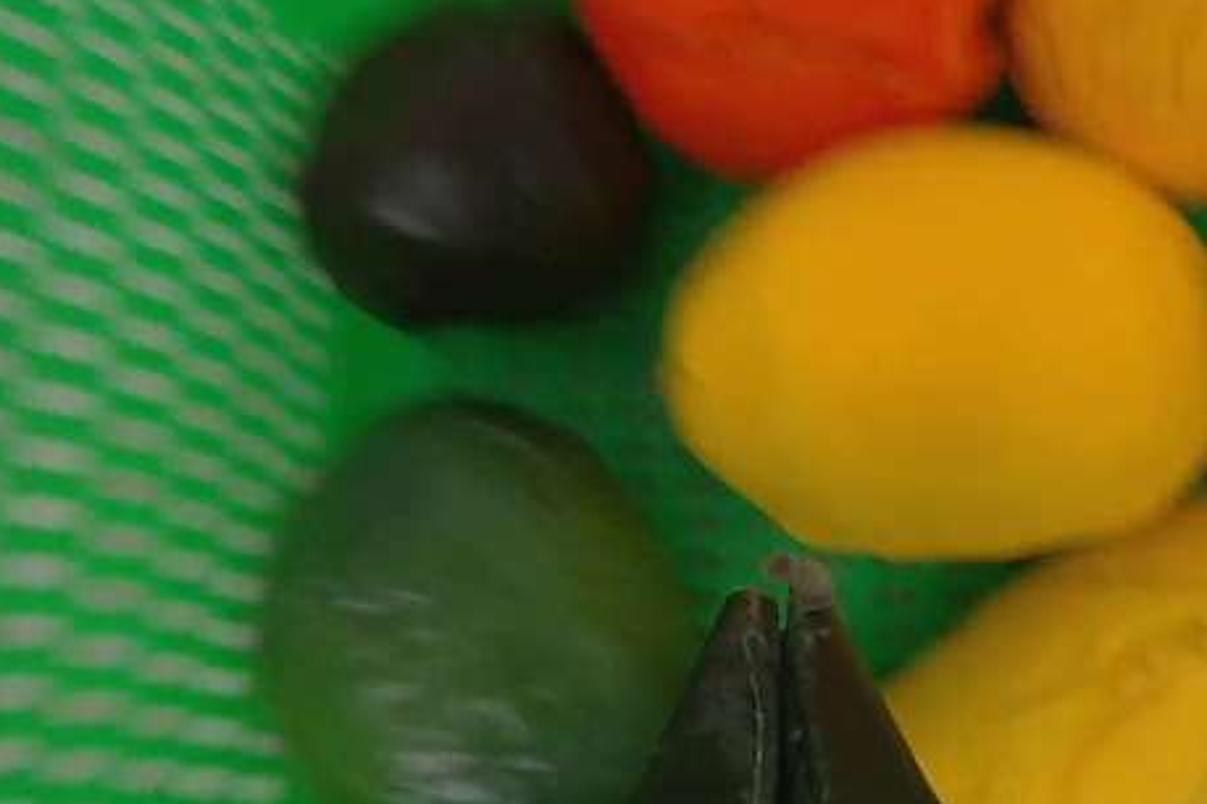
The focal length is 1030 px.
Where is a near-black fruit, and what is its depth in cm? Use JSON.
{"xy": [472, 164], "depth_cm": 15.6}
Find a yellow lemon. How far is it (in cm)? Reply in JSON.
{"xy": [953, 342], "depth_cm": 13.9}
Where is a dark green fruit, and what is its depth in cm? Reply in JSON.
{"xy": [472, 642], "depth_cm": 13.4}
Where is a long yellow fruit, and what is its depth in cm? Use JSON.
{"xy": [1158, 702], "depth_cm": 13.8}
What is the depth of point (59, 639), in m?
0.133
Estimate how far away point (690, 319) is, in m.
0.156
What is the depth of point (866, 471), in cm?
14.3
